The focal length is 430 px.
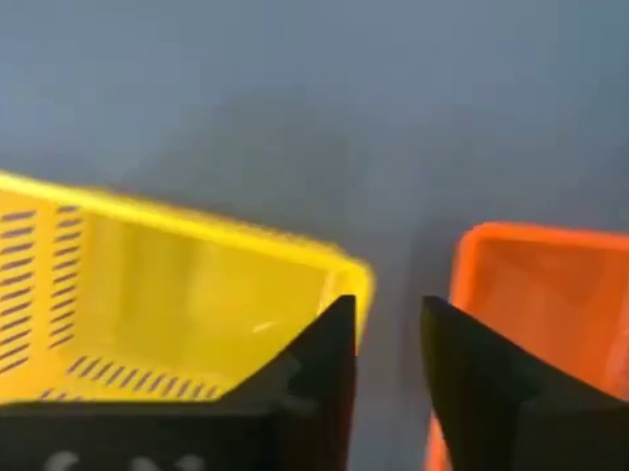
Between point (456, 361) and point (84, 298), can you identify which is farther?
point (84, 298)

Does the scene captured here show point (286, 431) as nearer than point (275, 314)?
Yes

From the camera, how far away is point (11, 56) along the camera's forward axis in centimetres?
21.8

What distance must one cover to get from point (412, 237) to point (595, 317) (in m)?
0.107

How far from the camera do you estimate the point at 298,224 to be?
8.68 inches

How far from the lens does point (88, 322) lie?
236mm

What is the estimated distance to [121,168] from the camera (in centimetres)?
22.5

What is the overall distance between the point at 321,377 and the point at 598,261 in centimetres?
19.9

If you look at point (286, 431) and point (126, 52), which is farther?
point (126, 52)

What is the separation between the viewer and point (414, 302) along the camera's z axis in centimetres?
22.3

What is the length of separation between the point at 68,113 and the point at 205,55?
3.00 inches

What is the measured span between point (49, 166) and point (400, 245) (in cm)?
18.6

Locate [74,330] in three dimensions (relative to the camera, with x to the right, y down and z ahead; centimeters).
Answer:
(-12.4, 4.9, 22.8)

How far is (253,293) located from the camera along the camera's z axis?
9.07 inches

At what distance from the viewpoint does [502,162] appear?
199 millimetres

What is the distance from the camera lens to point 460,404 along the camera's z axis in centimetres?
7.5

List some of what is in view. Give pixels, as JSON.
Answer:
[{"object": "yellow mesh basket", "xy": [138, 308]}]

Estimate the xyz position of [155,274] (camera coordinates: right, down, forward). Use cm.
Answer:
(-8.5, 2.1, 23.6)
